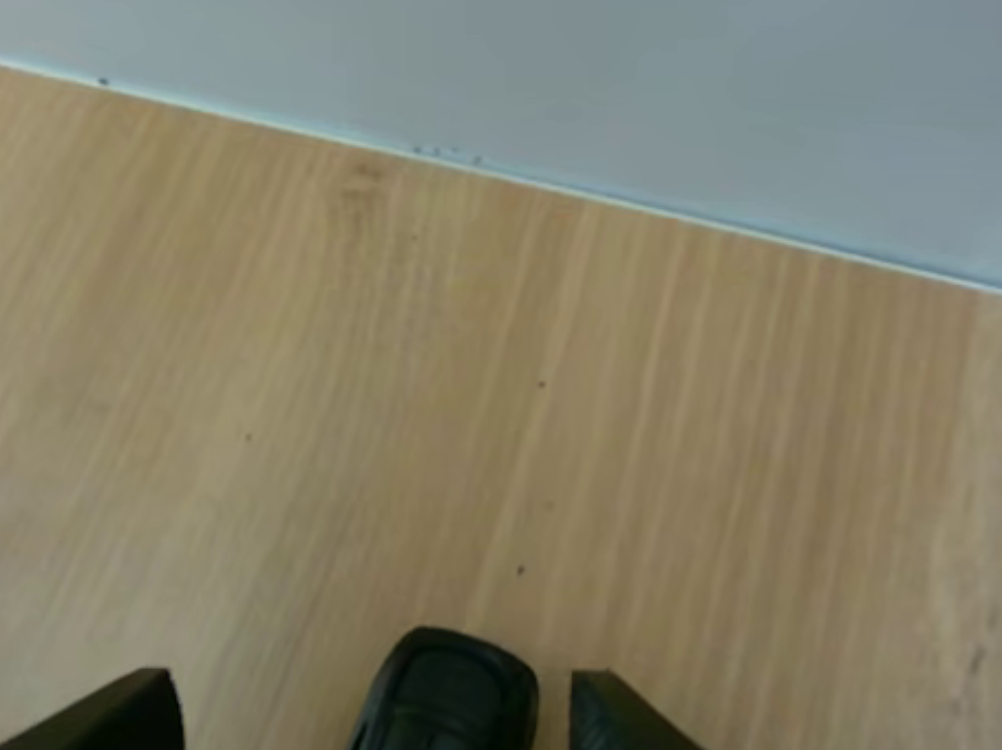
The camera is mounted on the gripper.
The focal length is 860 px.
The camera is 6.3 inches above the work surface.
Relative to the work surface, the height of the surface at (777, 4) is 2.2 inches.
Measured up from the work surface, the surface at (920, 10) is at 2.3 inches.
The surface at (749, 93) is 1.5 inches above the work surface.
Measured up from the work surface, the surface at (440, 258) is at 0.0 inches.
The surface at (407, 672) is 0.7 inches above the work surface.
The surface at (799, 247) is 0.0 inches above the work surface.
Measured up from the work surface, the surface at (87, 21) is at 0.8 inches.
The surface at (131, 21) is 0.9 inches above the work surface.
